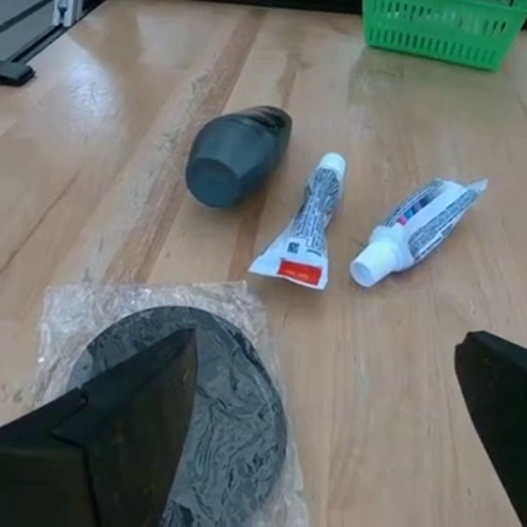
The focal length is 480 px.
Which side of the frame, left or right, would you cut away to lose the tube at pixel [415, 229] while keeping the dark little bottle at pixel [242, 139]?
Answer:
Right
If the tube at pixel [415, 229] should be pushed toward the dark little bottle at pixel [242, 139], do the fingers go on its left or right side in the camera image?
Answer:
Right
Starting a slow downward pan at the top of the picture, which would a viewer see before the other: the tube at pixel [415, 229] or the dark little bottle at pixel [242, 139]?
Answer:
The dark little bottle
